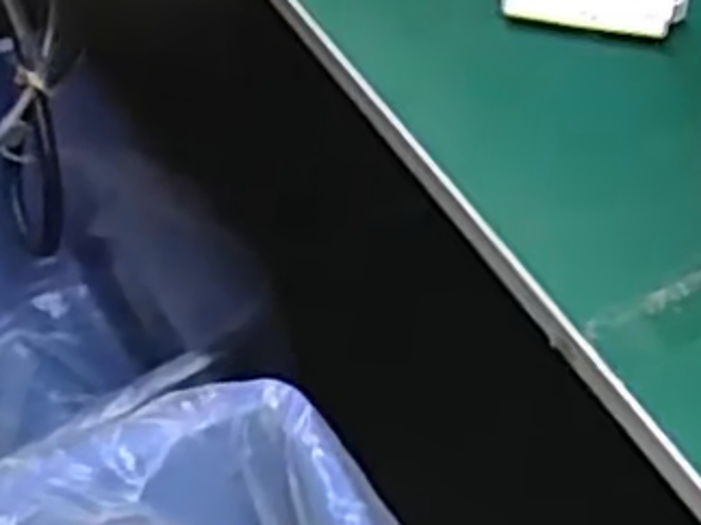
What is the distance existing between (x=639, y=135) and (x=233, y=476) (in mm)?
254

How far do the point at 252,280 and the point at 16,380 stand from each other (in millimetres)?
358

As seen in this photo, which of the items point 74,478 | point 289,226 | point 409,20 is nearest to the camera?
point 409,20

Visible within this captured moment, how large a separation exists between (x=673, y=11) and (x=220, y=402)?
0.261m

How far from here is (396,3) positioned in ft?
1.485

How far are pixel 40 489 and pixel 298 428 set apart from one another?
110 millimetres

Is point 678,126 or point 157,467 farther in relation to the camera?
point 157,467

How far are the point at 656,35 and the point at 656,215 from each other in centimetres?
7.4

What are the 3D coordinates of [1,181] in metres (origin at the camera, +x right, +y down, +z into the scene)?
(-0.290, -0.068, 1.051)

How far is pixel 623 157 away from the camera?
1.345 feet

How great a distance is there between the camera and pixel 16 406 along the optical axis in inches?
46.14

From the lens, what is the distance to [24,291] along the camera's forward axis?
4.133ft

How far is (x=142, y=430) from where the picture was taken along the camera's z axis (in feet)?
1.792

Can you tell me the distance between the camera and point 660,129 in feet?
1.349

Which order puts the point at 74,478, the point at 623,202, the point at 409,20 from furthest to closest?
the point at 74,478, the point at 409,20, the point at 623,202

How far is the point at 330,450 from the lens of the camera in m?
0.538

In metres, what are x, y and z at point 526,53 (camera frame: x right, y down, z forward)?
(0.063, -0.075, 0.436)

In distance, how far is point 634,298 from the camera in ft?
1.209

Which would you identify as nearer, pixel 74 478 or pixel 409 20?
pixel 409 20

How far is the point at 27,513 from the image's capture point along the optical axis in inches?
20.24

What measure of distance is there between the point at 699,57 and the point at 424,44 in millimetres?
98

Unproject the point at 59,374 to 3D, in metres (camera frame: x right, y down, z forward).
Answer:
(-0.275, 0.106, 1.193)
